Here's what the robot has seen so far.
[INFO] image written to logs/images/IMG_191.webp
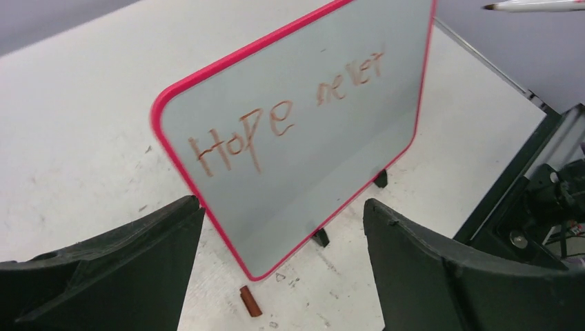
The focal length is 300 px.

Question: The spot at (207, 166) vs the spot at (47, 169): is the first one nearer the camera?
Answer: Yes.

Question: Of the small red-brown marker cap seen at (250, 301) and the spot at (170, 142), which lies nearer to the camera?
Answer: The spot at (170, 142).

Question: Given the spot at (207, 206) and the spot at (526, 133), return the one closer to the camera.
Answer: The spot at (207, 206).

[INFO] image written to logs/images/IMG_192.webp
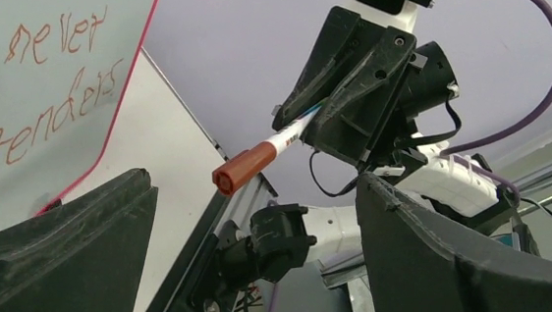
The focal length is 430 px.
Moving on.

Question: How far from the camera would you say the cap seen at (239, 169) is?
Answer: About 0.182 m.

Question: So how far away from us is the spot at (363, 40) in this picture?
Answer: About 0.309 m.

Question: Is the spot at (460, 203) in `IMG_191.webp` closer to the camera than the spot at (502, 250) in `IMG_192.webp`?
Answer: No.

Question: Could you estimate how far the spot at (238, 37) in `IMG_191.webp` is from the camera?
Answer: About 0.571 m.

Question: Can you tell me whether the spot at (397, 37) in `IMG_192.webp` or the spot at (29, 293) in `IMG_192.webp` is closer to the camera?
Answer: The spot at (29, 293) in `IMG_192.webp`.

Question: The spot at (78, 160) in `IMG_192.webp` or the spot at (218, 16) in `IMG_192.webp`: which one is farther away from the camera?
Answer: The spot at (218, 16) in `IMG_192.webp`.

